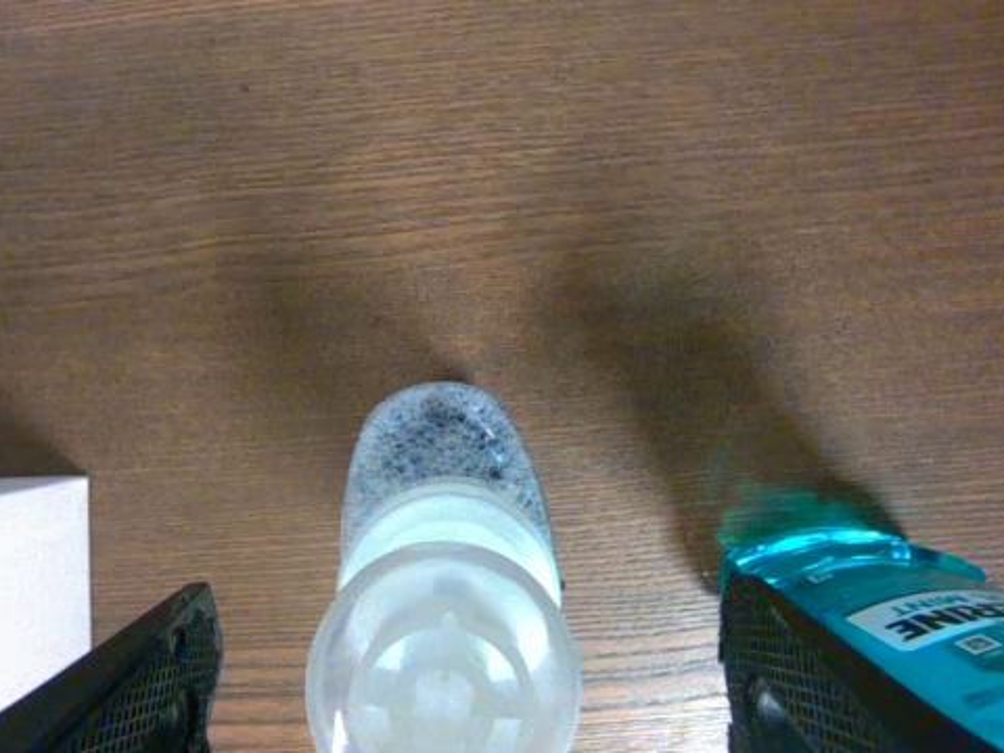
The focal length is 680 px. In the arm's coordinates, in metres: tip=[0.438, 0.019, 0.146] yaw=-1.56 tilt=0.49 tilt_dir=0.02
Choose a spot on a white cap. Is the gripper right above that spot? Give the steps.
White cap: pixel (442, 672)
Spot straight below the gripper: (442, 624)
Offset right in the image ≈ 0.001 m
Offset up in the image ≈ -0.002 m
Image right, in the arm's axes = (cos(yaw), sin(yaw)) = (cos(-1.56), sin(-1.56)) = (0.011, -1.000)
Image up, in the arm's axes = (-sin(yaw), cos(yaw)) = (1.000, 0.011)
Move = offset right × image right + offset up × image up = 0.001 × (0.011, -1.000) + (-0.002) × (1.000, 0.011) = (-0.002, -0.001) m
Goal = tip + move = (0.438, 0.019) + (-0.002, -0.001) = (0.436, 0.018) m
Distance to move = √((-0.002)² + (-0.001)²) = 0.002 m
Lined up (within 0.02 m)? 0.002 < 0.02, so yes
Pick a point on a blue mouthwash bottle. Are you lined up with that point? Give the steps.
Blue mouthwash bottle: pixel (833, 659)
Spot straight below the gripper: (442, 624)
Offset right in the image ≈ 0.042 m
Offset up in the image ≈ 0.004 m
Image right, in the arm's axes = (cos(yaw), sin(yaw)) = (cos(-1.56), sin(-1.56)) = (0.011, -1.000)
Image up, in the arm's axes = (-sin(yaw), cos(yaw)) = (1.000, 0.011)
Move = offset right × image right + offset up × image up = 0.042 × (0.011, -1.000) + 0.004 × (1.000, 0.011) = (0.004, -0.042) m
Goal = tip + move = (0.438, 0.019) + (0.004, -0.042) = (0.442, -0.023) m
Distance to move = √(0.004² + (-0.042)²) = 0.042 m
Lined up (within 0.02 m)? 0.042 ≥ 0.02, so no
